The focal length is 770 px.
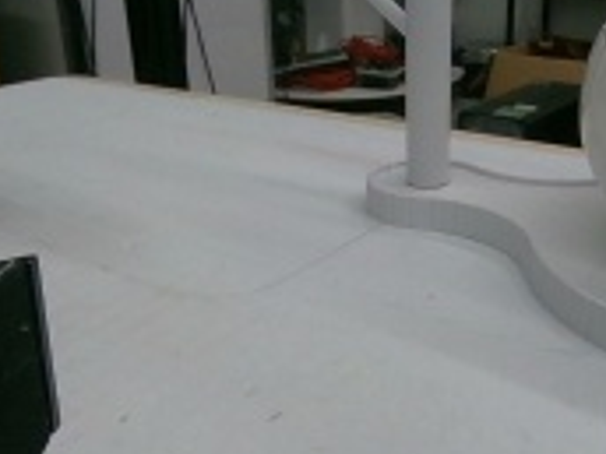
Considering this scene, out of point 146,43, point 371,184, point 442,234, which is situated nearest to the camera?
point 442,234

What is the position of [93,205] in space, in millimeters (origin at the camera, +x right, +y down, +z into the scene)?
(-106, -11, 393)

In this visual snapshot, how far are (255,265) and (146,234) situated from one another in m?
0.07

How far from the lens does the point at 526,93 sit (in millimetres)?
1869

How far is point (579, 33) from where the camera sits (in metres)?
3.15

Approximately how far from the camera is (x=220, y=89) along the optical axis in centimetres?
272.8

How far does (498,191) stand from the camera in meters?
0.34

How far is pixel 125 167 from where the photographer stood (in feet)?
1.49

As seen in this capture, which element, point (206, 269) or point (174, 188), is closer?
point (206, 269)

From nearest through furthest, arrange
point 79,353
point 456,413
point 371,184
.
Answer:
1. point 456,413
2. point 79,353
3. point 371,184

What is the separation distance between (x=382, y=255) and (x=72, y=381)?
0.14 meters

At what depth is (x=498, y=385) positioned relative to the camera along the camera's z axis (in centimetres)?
22.5

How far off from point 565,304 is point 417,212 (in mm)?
100

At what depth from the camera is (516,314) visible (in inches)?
10.36

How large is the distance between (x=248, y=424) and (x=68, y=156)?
313mm

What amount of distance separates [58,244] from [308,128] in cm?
21.0

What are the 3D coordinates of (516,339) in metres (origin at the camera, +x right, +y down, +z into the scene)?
(0.070, 0.037, 0.249)

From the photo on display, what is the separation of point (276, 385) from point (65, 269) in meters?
0.13

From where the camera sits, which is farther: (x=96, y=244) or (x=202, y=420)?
(x=96, y=244)

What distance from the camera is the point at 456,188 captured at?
35.2cm

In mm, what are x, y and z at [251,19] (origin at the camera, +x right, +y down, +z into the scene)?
(-182, -744, 2784)

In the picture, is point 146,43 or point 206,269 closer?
point 206,269

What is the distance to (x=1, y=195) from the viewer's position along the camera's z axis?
1.370 feet
